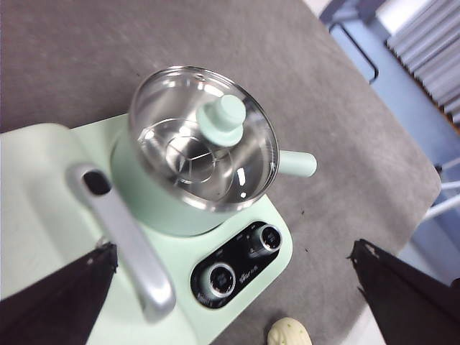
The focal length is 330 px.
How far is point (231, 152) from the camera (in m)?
0.340
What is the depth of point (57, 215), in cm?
26.9
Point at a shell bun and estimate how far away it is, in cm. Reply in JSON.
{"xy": [290, 332], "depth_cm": 40.7}
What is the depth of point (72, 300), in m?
0.095
